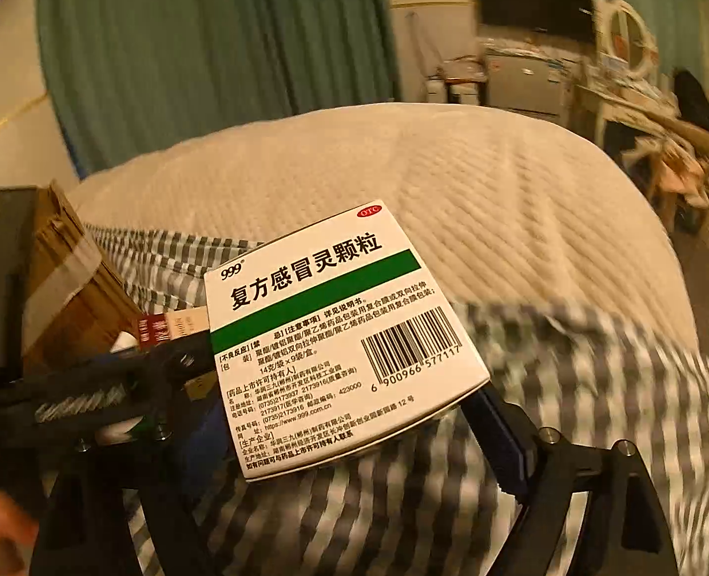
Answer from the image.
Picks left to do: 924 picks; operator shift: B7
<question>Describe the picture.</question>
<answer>A black gripper holds a white box with a green stripe and Chinese text above a bed with checked cloth, in a room with green curtains.</answer>
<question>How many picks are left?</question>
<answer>There are 924 picks left.</answer>
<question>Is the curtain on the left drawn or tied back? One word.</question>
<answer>Drawn</answer>
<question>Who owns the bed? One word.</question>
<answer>Unknown</answer>
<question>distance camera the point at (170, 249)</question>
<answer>Approximately 26.5 centimetres.</answer>
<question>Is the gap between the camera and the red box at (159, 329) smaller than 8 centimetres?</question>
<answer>nope</answer>
